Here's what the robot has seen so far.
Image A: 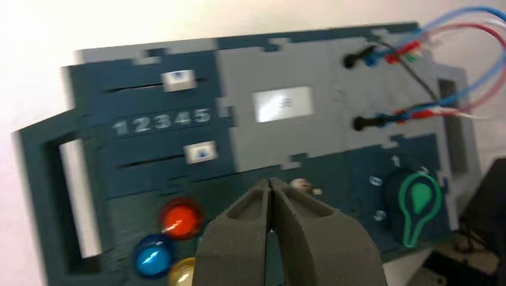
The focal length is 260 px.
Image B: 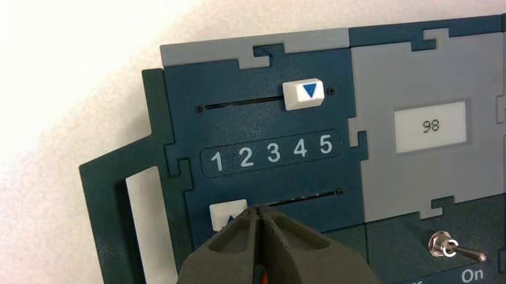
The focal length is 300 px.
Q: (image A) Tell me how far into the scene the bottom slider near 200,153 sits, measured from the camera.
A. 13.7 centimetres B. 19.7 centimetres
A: B. 19.7 centimetres
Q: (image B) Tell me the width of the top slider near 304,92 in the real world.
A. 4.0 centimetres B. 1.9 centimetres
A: B. 1.9 centimetres
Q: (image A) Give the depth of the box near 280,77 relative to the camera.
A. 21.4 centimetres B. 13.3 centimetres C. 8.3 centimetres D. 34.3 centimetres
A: A. 21.4 centimetres
